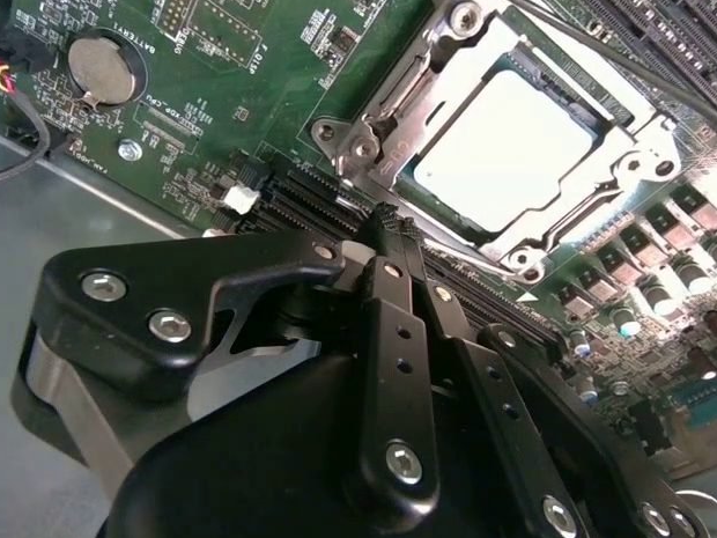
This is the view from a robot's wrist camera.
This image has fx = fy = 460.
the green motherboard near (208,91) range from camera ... 143 millimetres
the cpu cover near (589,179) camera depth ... 144 millimetres
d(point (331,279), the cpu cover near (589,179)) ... 92 millimetres
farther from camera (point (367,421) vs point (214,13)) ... Point (214,13)
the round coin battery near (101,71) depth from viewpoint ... 136 millimetres
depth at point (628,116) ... 137 millimetres
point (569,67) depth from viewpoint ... 128 millimetres
